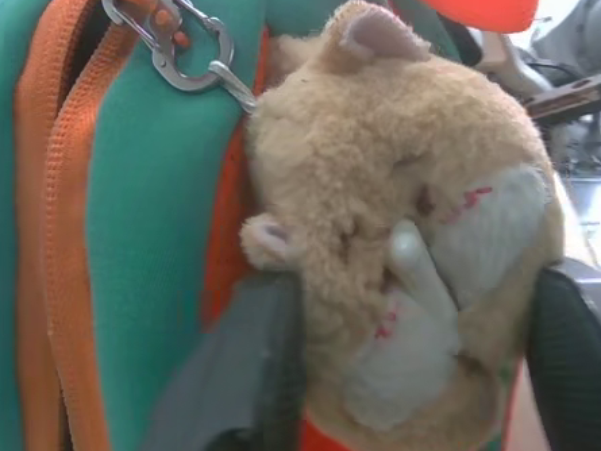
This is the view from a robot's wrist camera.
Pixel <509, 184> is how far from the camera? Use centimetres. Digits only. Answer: 8.6
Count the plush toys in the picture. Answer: There is one plush toy.
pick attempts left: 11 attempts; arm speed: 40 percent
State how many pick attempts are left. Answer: 11 attempts
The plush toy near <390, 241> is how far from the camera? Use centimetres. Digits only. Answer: 8.7
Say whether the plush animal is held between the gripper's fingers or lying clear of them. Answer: It is between the gripper's two dark fingers.
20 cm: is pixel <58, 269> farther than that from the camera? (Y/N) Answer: N
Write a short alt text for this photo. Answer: A fuzzy tan plush animal with a metal clip sits between dark gripper fingers, beside a green bag with orange trim.
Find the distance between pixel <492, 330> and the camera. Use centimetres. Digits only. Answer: 8.6
